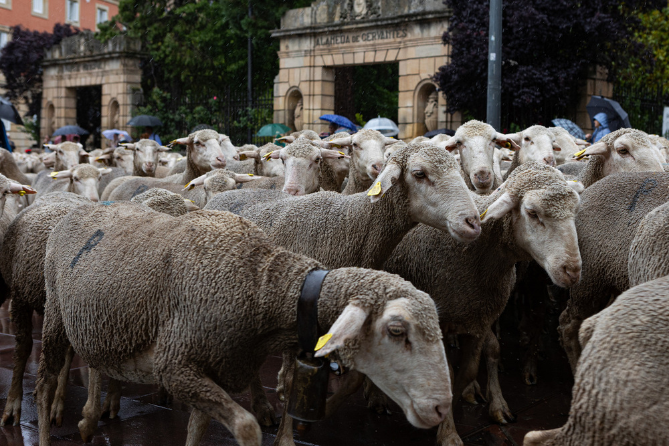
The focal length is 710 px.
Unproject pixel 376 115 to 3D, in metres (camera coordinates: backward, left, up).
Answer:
(-27.34, -1.64, 4.17)

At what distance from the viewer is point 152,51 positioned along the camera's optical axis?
25203mm

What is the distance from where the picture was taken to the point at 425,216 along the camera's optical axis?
4.07 meters

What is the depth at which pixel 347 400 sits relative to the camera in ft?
16.4

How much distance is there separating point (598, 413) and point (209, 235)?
1814 millimetres

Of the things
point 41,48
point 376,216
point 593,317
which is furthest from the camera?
point 41,48

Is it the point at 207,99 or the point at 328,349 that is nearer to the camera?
the point at 328,349

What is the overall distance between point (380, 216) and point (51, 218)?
2248 mm

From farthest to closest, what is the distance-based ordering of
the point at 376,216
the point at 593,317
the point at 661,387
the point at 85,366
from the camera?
1. the point at 85,366
2. the point at 376,216
3. the point at 593,317
4. the point at 661,387

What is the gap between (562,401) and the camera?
4.89 m

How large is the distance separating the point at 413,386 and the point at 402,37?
15.6 meters

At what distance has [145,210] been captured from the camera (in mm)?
4156

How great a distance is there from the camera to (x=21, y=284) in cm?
458

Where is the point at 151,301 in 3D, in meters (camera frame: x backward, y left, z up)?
(-3.26, 0.84, -0.36)

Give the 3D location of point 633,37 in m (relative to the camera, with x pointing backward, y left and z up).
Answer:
(-16.33, -6.90, 4.30)

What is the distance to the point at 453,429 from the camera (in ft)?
12.9

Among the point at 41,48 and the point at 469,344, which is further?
the point at 41,48

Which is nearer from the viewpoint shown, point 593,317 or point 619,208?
point 593,317

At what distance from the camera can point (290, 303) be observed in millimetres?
3021

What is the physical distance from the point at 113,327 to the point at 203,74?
72.6 feet

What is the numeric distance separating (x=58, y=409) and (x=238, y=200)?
7.00 feet

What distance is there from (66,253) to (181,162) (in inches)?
284

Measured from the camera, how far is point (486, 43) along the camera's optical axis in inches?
601
